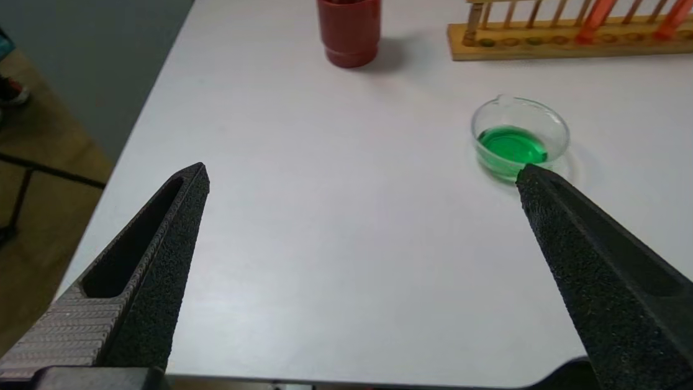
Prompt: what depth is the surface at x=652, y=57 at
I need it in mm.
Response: 496 millimeters

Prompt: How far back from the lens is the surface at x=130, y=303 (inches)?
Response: 2.9 inches

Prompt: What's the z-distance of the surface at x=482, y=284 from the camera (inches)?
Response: 13.5 inches

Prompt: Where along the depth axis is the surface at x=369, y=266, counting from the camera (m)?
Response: 0.357 meters

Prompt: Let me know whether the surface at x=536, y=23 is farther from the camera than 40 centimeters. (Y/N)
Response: Y

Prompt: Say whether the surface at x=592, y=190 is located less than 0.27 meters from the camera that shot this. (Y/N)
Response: N

